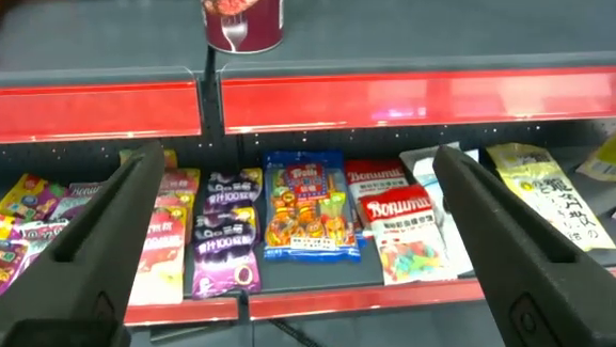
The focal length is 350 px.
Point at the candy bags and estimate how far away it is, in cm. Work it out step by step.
Pixel: (301, 208)
Edges: (266, 206), (349, 207)
Apparent size = √((349 − 266)² + (207 − 206)²) = 83 px
Physical size ≈ 15.0 cm
Distance from the camera = focal length × physical size / apparent size = 350 × 15.0 / 83 = 63.3 cm
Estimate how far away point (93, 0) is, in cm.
34.6
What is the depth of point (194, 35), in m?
0.29
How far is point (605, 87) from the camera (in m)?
0.27
